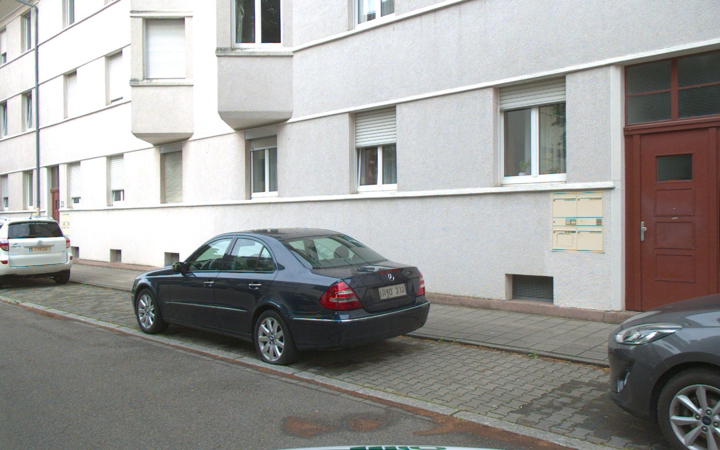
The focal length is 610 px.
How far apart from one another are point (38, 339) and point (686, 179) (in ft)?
29.5

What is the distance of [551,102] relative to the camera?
9.02 metres

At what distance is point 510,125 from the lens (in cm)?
1015

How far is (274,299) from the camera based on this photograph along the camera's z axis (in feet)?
21.9

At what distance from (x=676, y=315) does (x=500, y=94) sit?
5.94 metres

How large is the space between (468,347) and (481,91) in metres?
4.11

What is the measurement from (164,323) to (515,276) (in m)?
5.30

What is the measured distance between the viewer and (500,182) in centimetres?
963

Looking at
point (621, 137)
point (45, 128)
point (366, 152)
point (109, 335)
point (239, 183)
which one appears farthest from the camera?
point (45, 128)

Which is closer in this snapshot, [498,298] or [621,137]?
[621,137]

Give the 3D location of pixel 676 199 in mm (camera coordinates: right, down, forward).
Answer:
(4047, -273, 7882)

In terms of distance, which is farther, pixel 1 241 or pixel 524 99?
pixel 1 241

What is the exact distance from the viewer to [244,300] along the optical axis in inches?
282

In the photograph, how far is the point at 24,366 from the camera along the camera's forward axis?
6781mm

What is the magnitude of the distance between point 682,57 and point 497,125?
273 cm

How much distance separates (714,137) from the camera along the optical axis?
756 cm

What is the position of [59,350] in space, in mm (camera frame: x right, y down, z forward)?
(-3949, 1580, 7808)

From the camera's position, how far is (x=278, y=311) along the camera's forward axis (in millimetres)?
6771

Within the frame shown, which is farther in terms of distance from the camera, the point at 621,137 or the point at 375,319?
the point at 621,137

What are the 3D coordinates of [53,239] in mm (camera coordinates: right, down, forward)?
(-7811, 433, 15152)

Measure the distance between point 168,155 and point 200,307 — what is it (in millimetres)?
9966

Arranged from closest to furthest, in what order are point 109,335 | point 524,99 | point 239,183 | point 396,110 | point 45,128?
point 109,335 < point 524,99 < point 396,110 < point 239,183 < point 45,128

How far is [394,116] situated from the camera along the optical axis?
1112 centimetres
